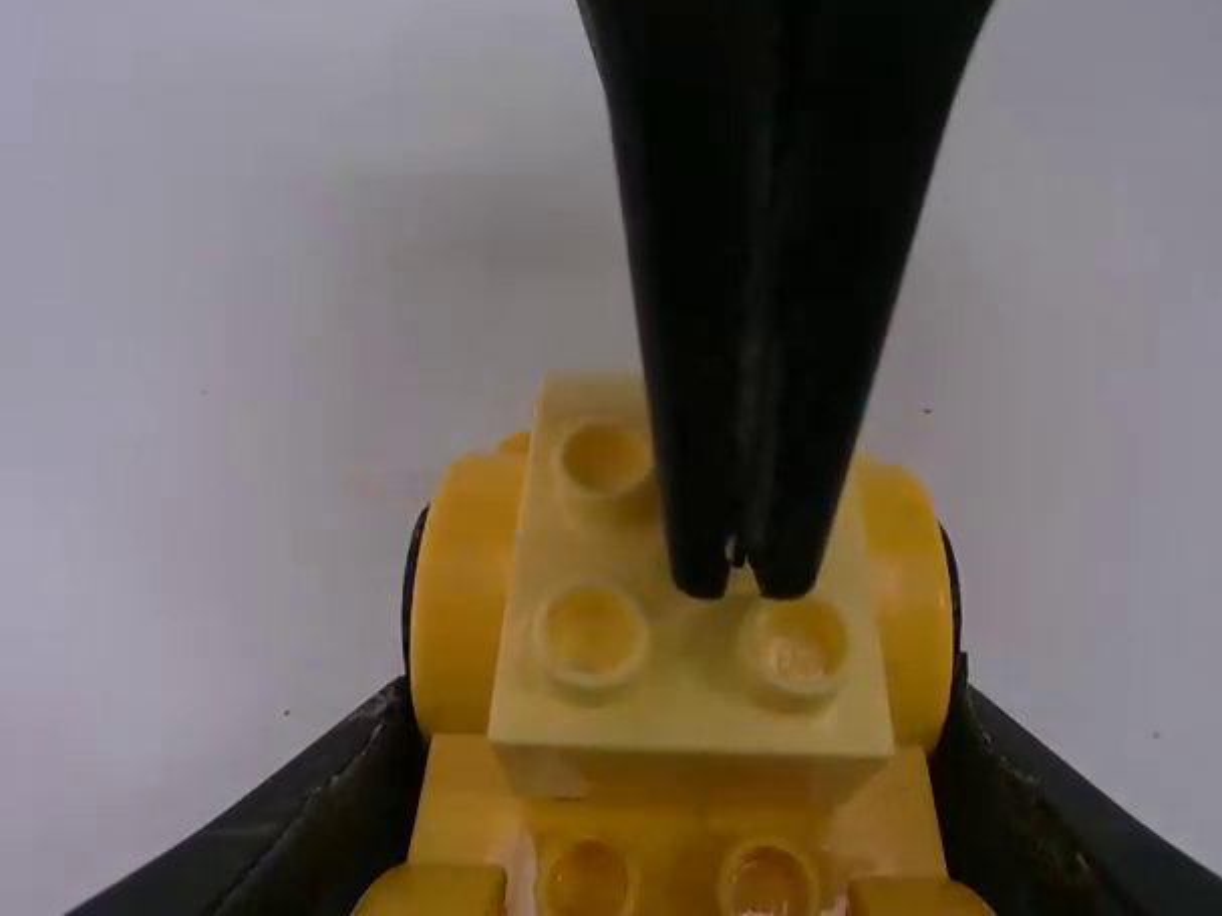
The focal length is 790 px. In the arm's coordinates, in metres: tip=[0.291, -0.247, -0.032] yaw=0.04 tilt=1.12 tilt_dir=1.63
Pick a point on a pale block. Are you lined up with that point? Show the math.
Pale block: at (697, 719)
Going straight down, the gripper lands at: (665, 725)
Gap right in the image: about 0.005 m
Gap up in the image: about -0.010 m
Image right, in the arm's axes = (cos(yaw), sin(yaw)) = (cos(0.04), sin(0.04)) = (0.999, 0.040)
Image up, in the arm's axes = (-sin(yaw), cos(yaw)) = (-0.040, 0.999)
Move = gap right * image right + gap up * image up = 0.005 * (0.999, 0.040) + (-0.010) * (-0.040, 0.999) = (0.005, -0.010) m
Goal = tip + move = (0.291, -0.247) + (0.005, -0.010) = (0.296, -0.257) m
Distance to move = sqrt(0.005^2 + (-0.010)^2) = 0.011 m
Lined up (within 0.02 m)? 0.011 < 0.02, so yes
